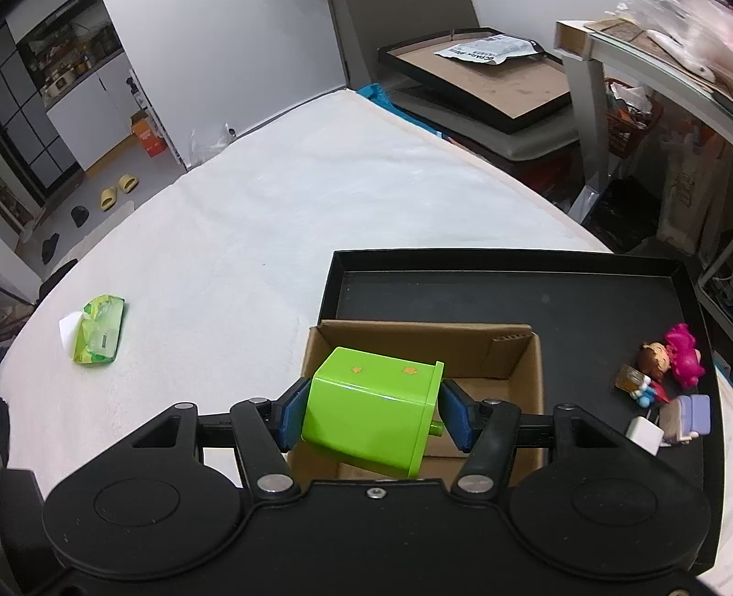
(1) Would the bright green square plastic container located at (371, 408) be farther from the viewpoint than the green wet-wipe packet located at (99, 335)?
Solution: no
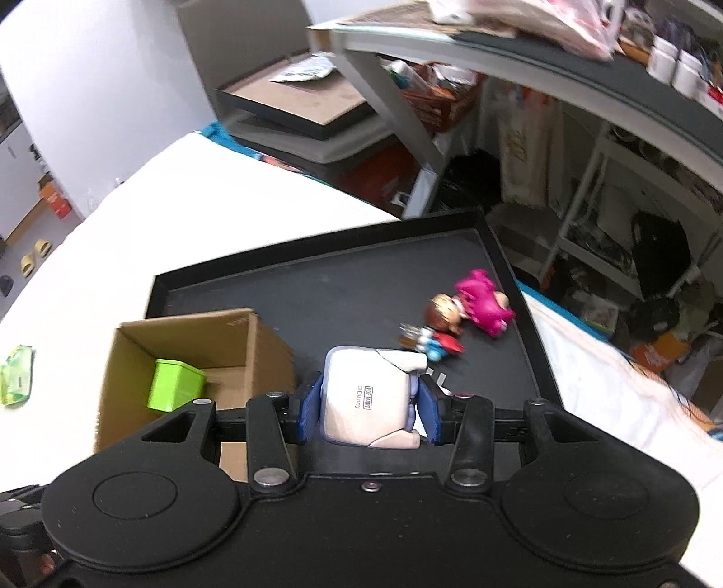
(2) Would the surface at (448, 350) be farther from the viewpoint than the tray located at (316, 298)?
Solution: no
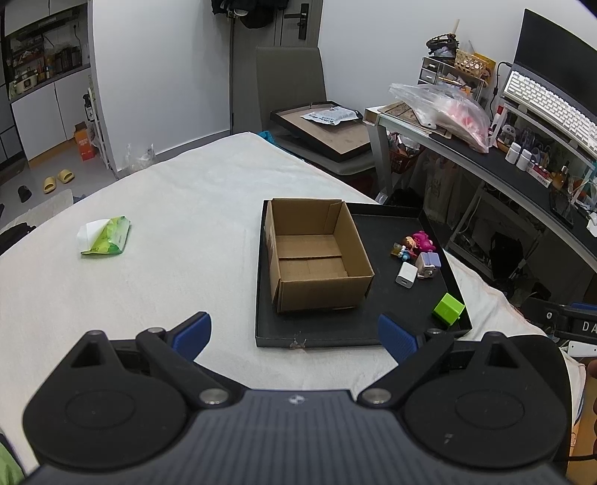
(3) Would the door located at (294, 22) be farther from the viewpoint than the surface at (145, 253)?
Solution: yes
